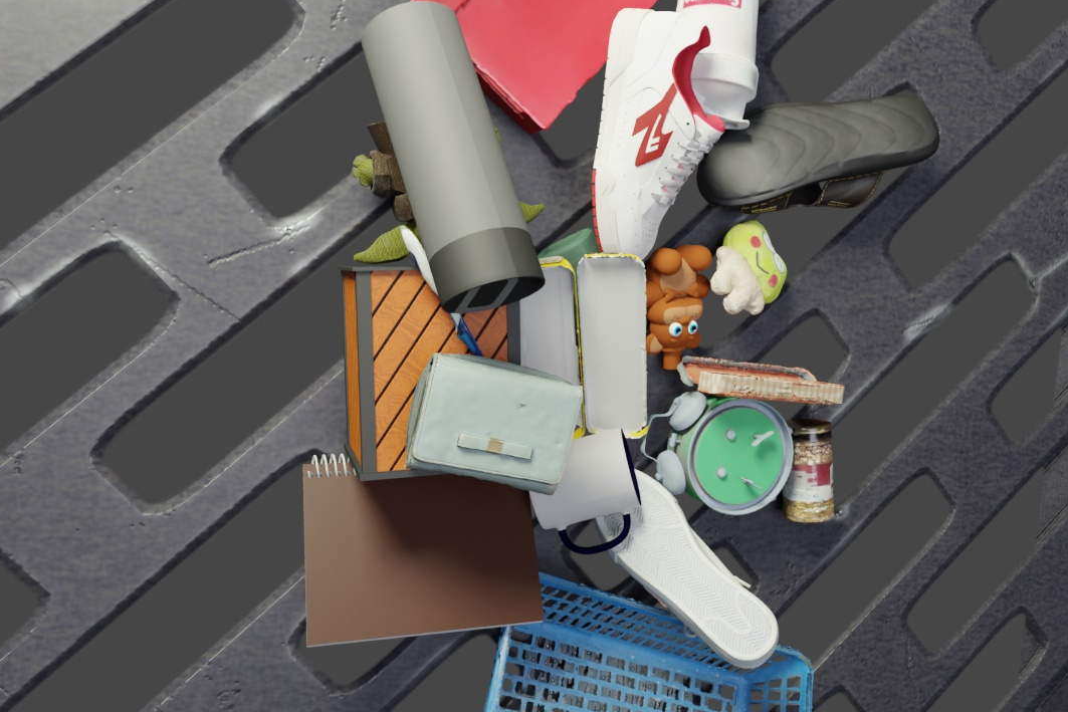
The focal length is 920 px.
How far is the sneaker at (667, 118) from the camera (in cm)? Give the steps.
Edges: (677, 12), (645, 258)
Real size across the line of sight ≈ 23.0 cm
Apparent size = √((677 − 645)² + (258 − 12)²) = 248 px
Distance from the camera = focal length × real size ÷ apparent size = 920 × 23.0 ÷ 248 = 85.3 cm
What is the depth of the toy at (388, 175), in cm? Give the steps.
Edges: (353, 258), (543, 205)
Real size across the line of sight ≈ 18.0 cm
Apparent size = √((543 − 353)² + (258 − 205)²) = 197 px
Distance from the camera = focal length × real size ÷ apparent size = 920 × 18.0 ÷ 197 = 84.1 cm
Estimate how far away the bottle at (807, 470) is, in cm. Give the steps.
Edges: (808, 418), (807, 523)
Real size across the line of sight ≈ 11.6 cm
Apparent size = √((808 − 807)² + (523 − 418)²) = 105 px
Distance from the camera = focal length × real size ÷ apparent size = 920 × 11.6 ÷ 105 = 101.6 cm
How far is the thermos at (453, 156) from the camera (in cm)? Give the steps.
Edges: (400, 4), (496, 308)
Real size across the line of sight ≈ 25.3 cm
Apparent size = √((496 − 400)² + (308 − 4)²) = 319 px
Distance from the camera = focal length × real size ÷ apparent size = 920 × 25.3 ÷ 319 = 73.0 cm
